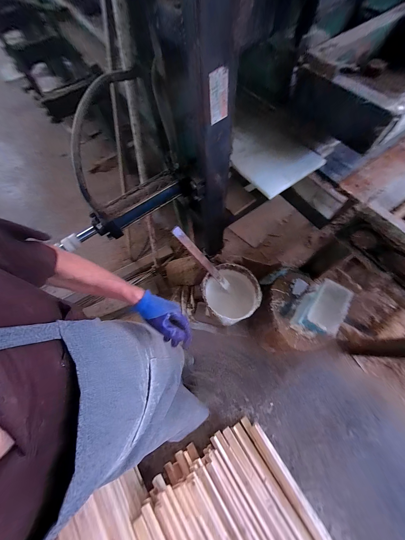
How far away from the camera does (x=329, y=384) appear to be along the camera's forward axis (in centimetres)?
116.8

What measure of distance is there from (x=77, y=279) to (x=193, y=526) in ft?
3.901

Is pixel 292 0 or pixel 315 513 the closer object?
pixel 292 0

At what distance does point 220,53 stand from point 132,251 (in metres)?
1.407

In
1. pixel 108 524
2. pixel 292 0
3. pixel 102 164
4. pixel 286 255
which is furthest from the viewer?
pixel 102 164

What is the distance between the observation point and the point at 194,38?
1.246 feet

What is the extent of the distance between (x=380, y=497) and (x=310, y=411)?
0.512 m

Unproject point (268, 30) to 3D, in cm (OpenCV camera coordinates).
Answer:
(14.2, -51.7, 41.7)

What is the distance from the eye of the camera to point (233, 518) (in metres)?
0.901

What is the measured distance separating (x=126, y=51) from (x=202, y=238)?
772mm

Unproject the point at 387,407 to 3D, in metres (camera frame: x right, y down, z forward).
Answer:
(1.073, 0.794, 1.121)

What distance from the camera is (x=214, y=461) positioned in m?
0.988

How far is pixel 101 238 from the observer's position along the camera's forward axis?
161.8 centimetres

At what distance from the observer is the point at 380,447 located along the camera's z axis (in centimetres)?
109.0

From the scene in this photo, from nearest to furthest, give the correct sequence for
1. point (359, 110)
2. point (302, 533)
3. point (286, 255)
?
point (359, 110) → point (302, 533) → point (286, 255)

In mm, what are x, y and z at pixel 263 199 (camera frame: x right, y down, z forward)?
(316, -366, 1010)

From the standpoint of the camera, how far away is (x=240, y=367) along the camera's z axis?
124.2 cm

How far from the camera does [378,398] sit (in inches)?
44.55

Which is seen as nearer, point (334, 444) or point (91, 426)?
point (91, 426)

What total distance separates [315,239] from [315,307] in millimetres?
921

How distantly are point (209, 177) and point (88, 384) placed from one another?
0.607 m

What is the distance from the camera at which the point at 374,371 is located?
1.177 meters

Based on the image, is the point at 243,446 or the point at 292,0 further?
the point at 243,446
